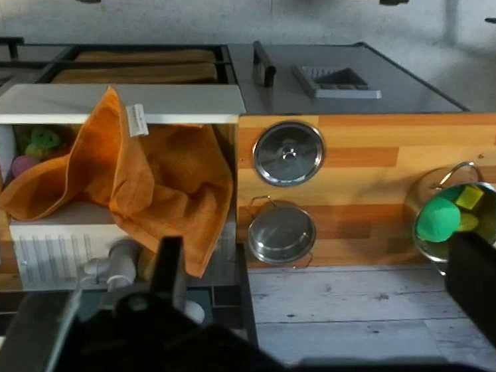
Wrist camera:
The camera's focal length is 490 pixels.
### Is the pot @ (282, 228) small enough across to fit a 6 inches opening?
yes

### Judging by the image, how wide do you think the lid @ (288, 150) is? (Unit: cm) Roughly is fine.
around 10 centimetres

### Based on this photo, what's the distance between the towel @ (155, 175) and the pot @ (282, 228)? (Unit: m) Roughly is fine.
around 0.20 metres

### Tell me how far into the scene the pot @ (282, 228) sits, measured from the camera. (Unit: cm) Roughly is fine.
around 71 centimetres

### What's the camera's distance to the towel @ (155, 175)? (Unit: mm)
around 715 millimetres

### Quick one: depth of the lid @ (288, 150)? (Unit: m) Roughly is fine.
around 0.65 metres

